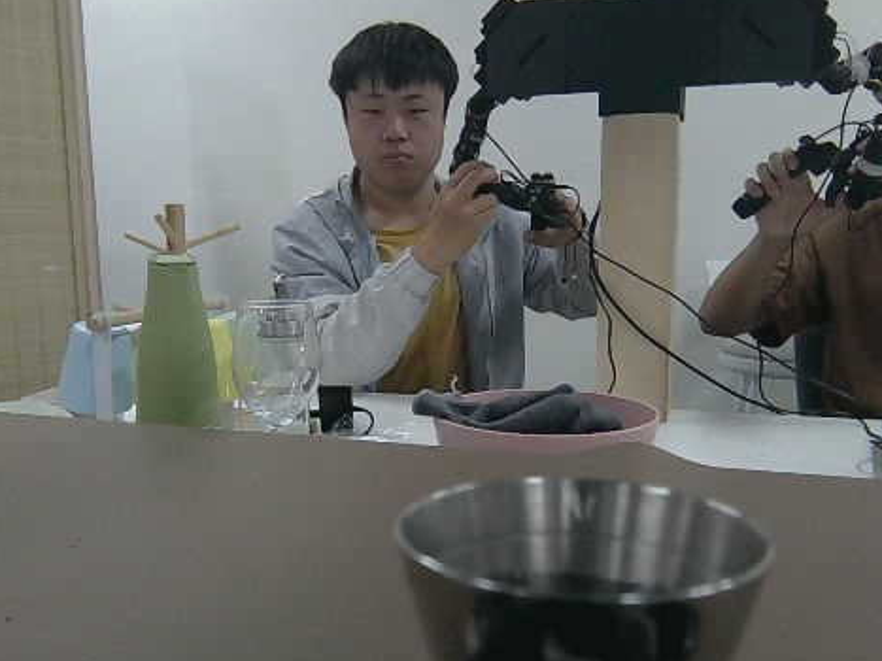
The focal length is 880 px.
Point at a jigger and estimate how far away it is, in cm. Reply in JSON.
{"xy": [584, 603], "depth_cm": 9.0}
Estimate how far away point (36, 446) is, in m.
0.632
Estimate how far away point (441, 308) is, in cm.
137.4
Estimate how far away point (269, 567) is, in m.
0.403
